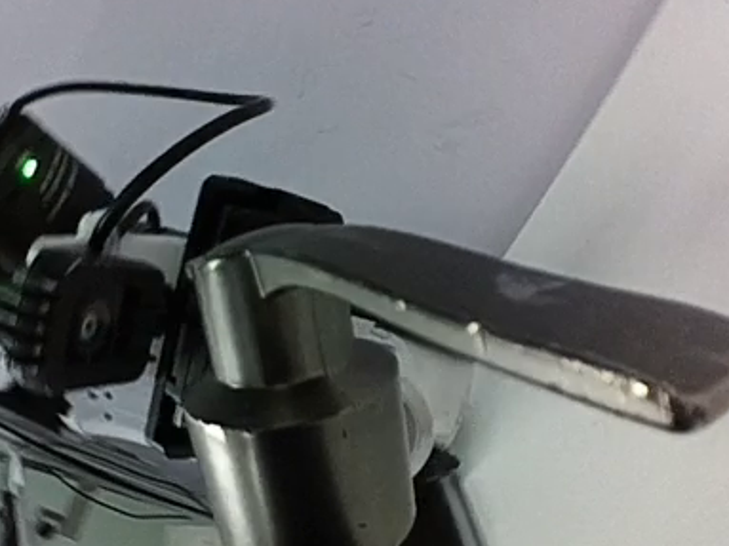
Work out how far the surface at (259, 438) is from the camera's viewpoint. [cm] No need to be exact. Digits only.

7

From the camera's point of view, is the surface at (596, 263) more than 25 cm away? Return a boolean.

true

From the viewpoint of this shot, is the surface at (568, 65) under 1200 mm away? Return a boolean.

true

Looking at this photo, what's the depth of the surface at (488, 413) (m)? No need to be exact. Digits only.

0.59

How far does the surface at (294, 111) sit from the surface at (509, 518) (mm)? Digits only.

420

